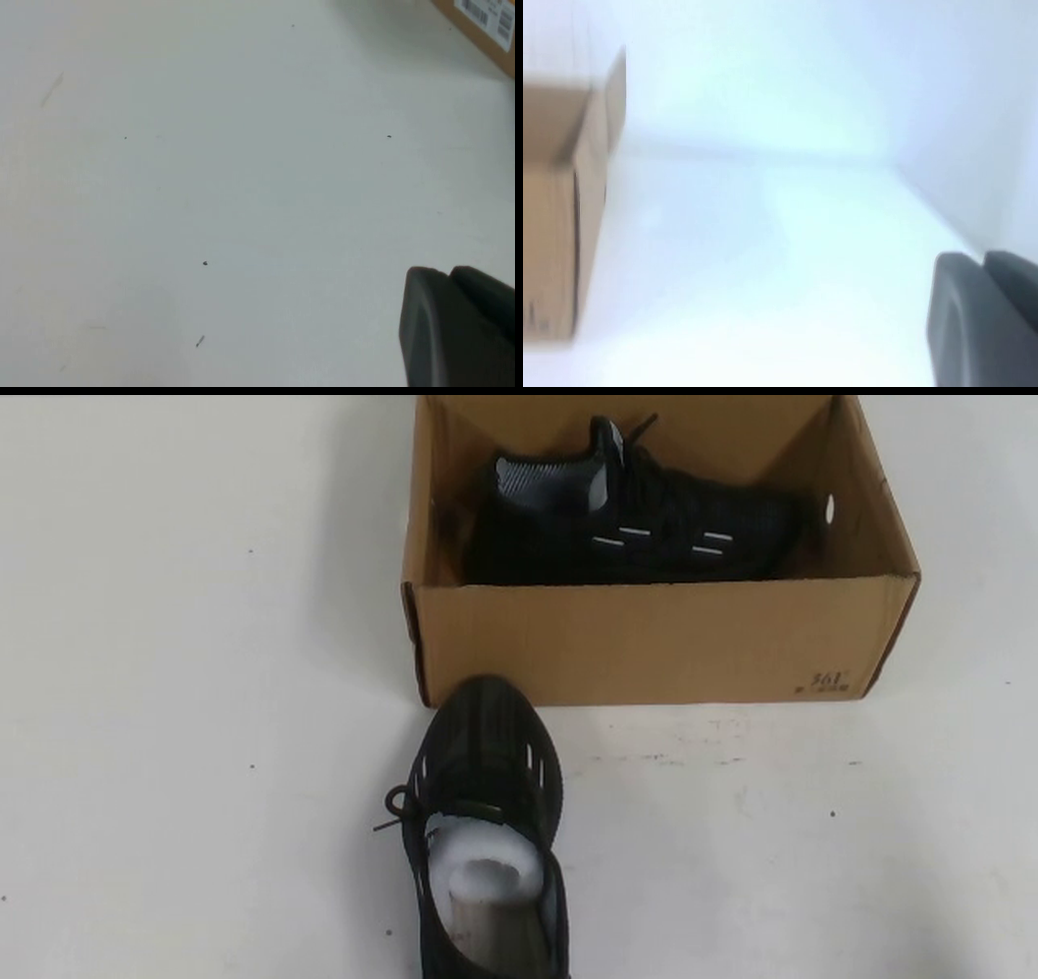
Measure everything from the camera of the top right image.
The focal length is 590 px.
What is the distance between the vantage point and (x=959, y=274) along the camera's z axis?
0.11 meters

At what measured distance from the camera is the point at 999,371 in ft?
0.25

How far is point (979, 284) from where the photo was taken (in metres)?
0.10

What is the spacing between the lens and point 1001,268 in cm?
11.0

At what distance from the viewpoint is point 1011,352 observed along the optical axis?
0.08 m

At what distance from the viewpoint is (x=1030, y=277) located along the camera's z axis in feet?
0.35

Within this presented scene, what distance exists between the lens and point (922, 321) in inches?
17.26
